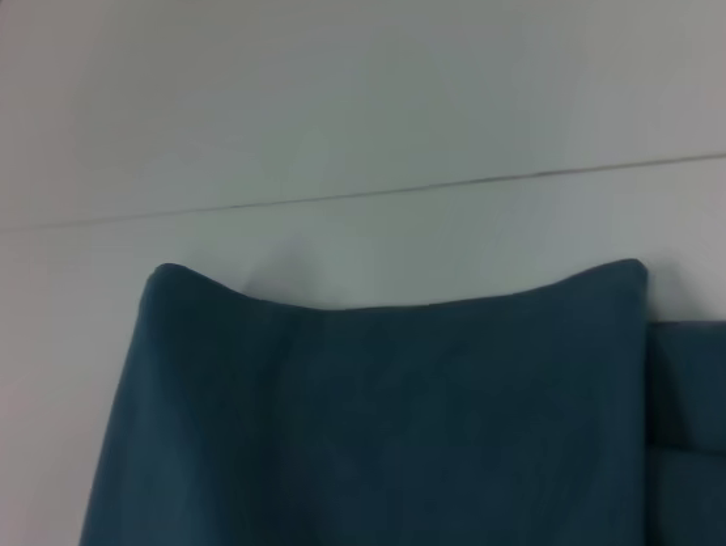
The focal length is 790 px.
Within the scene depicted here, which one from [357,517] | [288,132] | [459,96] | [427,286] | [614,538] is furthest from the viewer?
[288,132]

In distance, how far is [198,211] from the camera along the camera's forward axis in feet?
1.469

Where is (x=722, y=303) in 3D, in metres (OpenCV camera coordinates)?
(0.123, 0.010, 0.275)

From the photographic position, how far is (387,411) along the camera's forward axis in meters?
0.314

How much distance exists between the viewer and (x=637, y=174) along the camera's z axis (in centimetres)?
31.8

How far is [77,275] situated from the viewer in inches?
18.64

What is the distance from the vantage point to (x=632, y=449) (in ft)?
0.840

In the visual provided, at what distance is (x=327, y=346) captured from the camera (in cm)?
34.7

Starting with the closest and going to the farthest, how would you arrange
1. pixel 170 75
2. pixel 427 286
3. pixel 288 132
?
pixel 427 286 → pixel 288 132 → pixel 170 75

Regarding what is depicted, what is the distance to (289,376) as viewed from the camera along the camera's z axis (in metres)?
0.347

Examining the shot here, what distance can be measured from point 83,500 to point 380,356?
0.159 metres

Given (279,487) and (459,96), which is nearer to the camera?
(279,487)

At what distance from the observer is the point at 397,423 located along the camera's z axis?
0.309 meters

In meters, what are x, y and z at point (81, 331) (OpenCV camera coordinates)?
(-0.157, 0.033, 0.443)

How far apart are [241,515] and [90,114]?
14.27 inches

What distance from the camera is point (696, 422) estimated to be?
0.253m

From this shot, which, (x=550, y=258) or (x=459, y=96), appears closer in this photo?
(x=550, y=258)

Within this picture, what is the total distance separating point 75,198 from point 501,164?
30.1cm

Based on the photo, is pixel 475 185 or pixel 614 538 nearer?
pixel 614 538

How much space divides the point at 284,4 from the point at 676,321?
34.5 centimetres

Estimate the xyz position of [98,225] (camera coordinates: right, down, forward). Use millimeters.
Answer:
(-163, -29, 490)

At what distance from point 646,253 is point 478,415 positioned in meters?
0.087

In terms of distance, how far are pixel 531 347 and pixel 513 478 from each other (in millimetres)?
49
